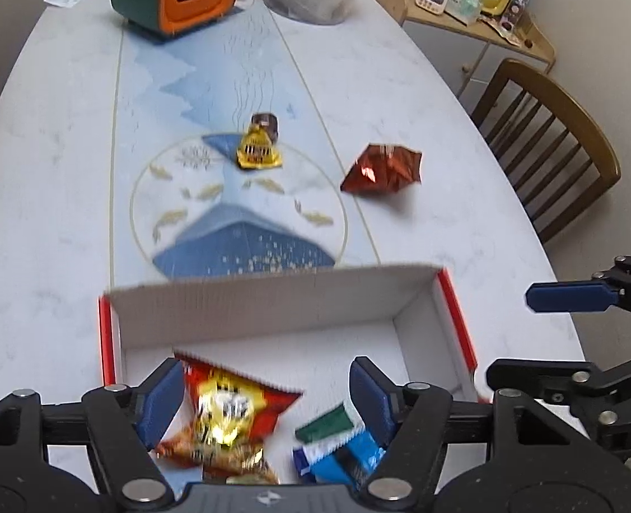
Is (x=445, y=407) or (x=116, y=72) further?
(x=116, y=72)

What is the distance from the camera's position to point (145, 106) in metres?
0.515

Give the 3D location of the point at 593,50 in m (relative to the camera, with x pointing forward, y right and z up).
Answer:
(0.937, 0.851, 0.611)

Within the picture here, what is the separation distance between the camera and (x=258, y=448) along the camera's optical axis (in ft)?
0.949

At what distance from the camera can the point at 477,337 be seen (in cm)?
46.4

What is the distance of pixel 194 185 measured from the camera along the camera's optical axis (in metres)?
0.465

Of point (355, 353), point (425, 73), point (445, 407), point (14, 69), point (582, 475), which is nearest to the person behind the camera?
point (582, 475)

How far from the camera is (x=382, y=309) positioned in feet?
1.345

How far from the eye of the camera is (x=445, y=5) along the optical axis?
3.041 feet

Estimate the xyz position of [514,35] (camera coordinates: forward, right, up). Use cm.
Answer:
(105.6, 62.9, 67.4)

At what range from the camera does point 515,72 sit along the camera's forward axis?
0.987 m

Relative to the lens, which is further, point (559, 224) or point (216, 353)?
point (559, 224)

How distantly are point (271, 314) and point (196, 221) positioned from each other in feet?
0.501

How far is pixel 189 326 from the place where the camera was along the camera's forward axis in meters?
0.332

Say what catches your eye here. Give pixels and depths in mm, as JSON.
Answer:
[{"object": "yellow candy packet", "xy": [258, 151], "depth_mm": 494}, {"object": "green packet", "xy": [323, 425], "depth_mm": 350}, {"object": "white cardboard box", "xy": [272, 302], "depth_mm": 338}, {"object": "red foil bag", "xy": [384, 171], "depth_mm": 491}, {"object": "wooden chair", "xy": [547, 140], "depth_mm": 1048}]

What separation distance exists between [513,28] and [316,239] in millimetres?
1114

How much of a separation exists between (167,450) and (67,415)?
0.803ft

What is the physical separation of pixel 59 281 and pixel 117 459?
0.364m
